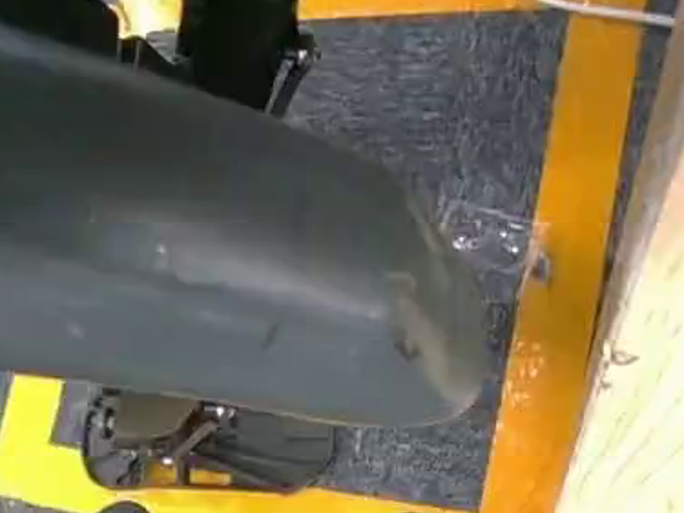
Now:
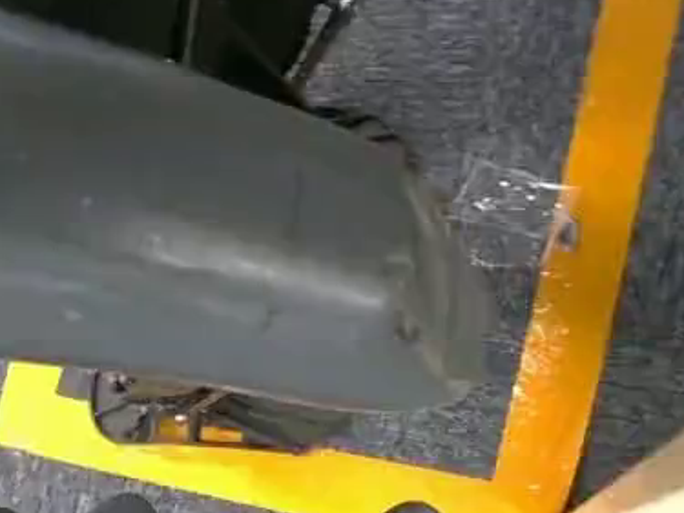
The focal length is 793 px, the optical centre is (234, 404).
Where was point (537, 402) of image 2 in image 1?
[520, 435]
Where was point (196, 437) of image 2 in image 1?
[184, 480]
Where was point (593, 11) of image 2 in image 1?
[556, 57]
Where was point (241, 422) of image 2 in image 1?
[229, 464]
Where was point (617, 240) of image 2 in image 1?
[590, 272]
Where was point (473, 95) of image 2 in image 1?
[444, 140]
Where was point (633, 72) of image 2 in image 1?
[597, 111]
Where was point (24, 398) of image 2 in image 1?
[18, 449]
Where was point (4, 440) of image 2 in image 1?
out of view
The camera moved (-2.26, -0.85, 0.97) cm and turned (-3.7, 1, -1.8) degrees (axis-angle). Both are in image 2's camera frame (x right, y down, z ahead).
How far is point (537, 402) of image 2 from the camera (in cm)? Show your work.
Match in image 1: (520, 435)
Lens distortion: small
Corrected for the turn = (520, 435) rotated by (3.7, -1, 1.8) degrees = (504, 392)
Parallax in x = 504 − 537 = -33 px
Pixels from centre = 504 − 234 = 270 px
Depth = (focal length × move right − pixels from centre × move ahead) ÷ parallax = (793 × (-2.26) − 270 × 0.97) ÷ (-33) = (-1792.18 − 261.9) ÷ (-33) = -2054.08 ÷ (-33) = 62.2 cm
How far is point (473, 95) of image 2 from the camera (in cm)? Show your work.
Match in image 1: (444, 140)
Lens distortion: small
Corrected for the turn = (444, 140) rotated by (3.7, -1, 1.8) degrees = (443, 90)
Parallax in x = 443 − 473 = -30 px
Pixels from centre = 443 − 234 = 209 px
Depth = (focal length × move right − pixels from centre × move ahead) ÷ parallax = (793 × (-2.26) − 209 × 0.97) ÷ (-30) = (-1792.18 − 202.73) ÷ (-30) = -1994.91 ÷ (-30) = 66.5 cm
